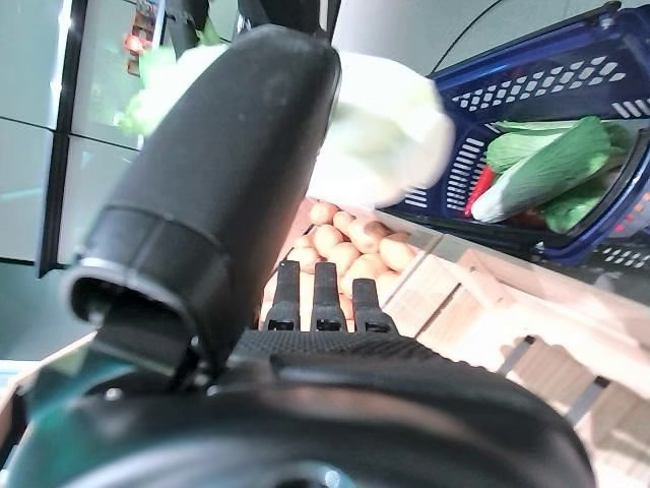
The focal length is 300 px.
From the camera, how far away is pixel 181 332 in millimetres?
55

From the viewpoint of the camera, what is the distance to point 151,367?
0.053m

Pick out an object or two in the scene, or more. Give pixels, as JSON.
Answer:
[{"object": "basket", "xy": [548, 71]}]
